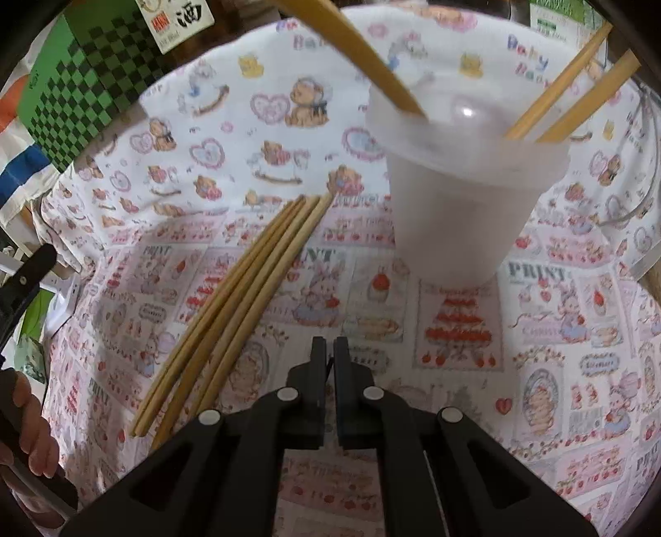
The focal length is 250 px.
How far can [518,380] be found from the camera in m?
0.101

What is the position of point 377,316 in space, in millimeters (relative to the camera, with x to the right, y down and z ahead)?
(28, 21, 142)

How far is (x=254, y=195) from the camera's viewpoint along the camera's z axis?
0.214 m

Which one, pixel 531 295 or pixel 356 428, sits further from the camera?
pixel 531 295

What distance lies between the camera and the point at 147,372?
150mm

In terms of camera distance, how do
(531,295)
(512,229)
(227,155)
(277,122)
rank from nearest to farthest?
(512,229) < (531,295) < (277,122) < (227,155)

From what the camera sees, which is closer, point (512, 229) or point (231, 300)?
point (512, 229)

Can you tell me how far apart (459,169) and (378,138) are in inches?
1.35

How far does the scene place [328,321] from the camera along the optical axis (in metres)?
0.146

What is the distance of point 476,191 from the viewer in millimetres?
71

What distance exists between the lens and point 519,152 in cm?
5.3

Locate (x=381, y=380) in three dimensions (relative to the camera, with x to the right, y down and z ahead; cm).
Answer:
(2.7, 5.3, 12.2)

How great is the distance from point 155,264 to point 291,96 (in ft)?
0.663

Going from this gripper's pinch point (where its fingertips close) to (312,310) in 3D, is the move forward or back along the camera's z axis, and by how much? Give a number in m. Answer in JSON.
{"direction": "forward", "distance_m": 0.023}

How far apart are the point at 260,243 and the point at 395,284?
0.338 feet

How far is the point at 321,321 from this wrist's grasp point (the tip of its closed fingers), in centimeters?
2.2

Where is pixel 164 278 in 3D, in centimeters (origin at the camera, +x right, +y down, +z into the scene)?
(-15.3, -0.1, 19.9)

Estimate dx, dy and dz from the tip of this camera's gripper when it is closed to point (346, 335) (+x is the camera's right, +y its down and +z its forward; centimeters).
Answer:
(0.9, -0.5, 1.0)

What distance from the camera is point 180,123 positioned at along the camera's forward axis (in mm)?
145

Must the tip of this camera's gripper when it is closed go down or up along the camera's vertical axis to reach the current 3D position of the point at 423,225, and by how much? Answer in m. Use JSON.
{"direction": "up", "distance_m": 0.061}

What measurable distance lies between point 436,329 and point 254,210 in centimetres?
17.8

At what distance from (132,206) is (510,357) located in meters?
0.385

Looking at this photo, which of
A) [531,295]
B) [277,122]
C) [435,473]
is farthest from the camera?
[277,122]

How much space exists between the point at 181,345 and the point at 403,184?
0.167 meters

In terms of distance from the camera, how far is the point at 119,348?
16.8 centimetres

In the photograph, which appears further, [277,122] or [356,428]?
[277,122]

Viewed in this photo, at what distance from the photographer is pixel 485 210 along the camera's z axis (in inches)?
3.09
